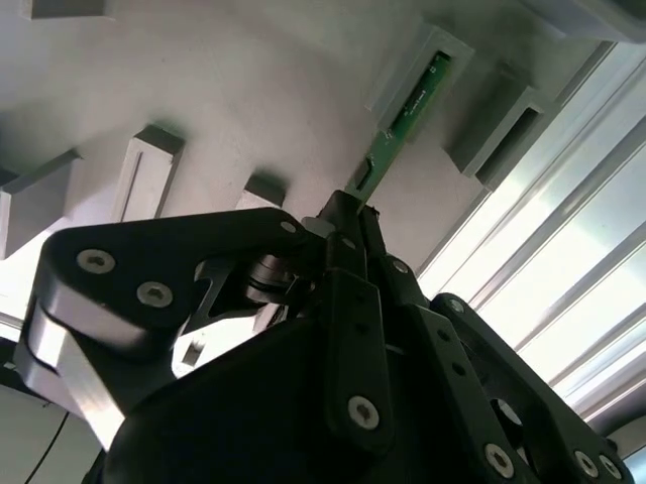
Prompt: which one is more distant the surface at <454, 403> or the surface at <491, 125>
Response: The surface at <491, 125>, by depth.

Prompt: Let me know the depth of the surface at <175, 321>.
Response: Its depth is about 7.1 centimetres.

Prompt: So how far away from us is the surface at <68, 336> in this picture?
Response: I'd estimate 6.9 centimetres.

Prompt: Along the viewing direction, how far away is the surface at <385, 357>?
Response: I'd say 8.0 centimetres.

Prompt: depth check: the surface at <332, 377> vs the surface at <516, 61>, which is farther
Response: The surface at <516, 61>.

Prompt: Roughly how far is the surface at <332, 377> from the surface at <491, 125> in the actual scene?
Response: Estimated: 11.1 centimetres.

